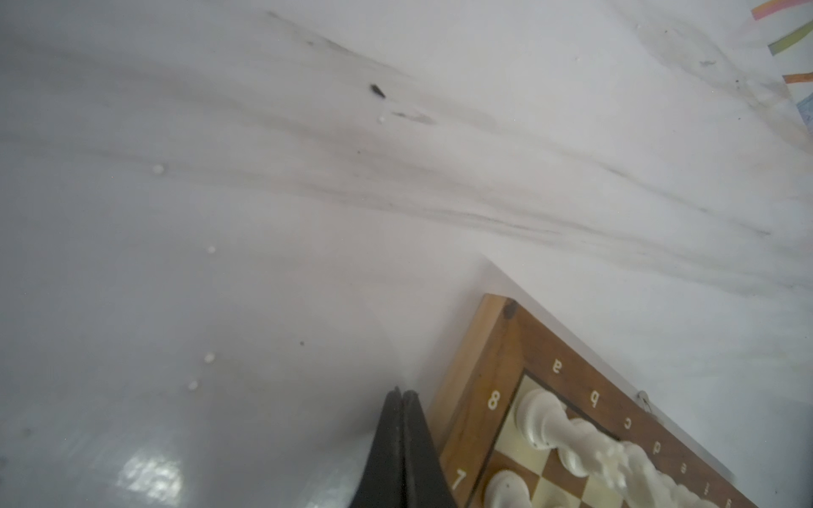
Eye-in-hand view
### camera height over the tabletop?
About 94 mm

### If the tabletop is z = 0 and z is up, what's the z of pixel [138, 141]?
About 0 mm

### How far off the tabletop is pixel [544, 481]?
About 16 mm

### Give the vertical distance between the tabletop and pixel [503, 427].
About 15 mm

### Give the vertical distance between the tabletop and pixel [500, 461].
About 15 mm

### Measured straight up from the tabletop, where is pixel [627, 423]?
About 16 mm

